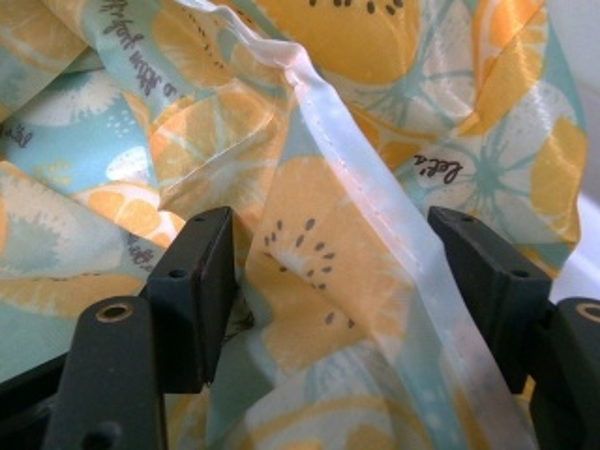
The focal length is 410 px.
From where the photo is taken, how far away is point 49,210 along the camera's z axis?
3.82 inches

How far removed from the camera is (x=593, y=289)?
0.105 metres

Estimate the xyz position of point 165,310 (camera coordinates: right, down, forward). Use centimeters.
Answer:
(-2.0, 1.3, 6.0)

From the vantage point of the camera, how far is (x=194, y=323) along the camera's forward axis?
6.0cm

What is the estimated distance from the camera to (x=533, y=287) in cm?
6.0

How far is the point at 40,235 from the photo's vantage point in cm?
9.7

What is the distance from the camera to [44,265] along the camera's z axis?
0.093 m

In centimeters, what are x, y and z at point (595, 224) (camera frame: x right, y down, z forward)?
(8.1, 0.0, 11.3)

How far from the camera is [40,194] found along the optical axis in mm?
100

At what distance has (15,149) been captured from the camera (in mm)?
111

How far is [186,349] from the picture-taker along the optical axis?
0.061 metres
